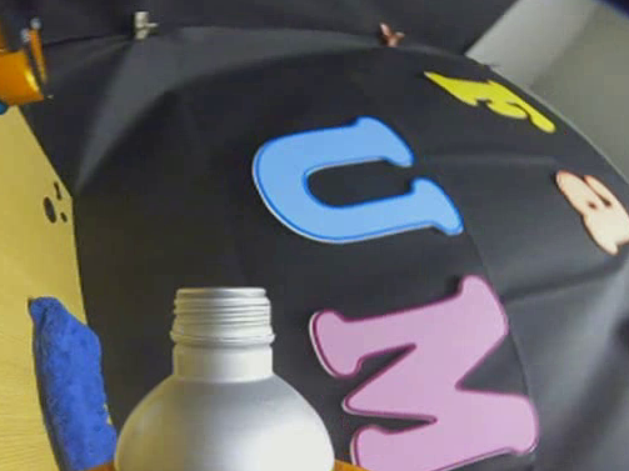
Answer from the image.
| lens-to-point at (339, 128) distance | 26.3in. |
| straight-line distance the point at (339, 128) to the point at (460, 241) | 11.4in. |
| depth reading for the point at (355, 185) | 25.0in. |
| depth at the point at (413, 355) | 21.0in. |
| distance camera to the point at (156, 124) | 23.9in. |
| the point at (131, 23) depth value | 21.3in. |
| depth of the point at (268, 269) | 22.7in. |
| the point at (460, 241) z distance from camera | 25.0in. |
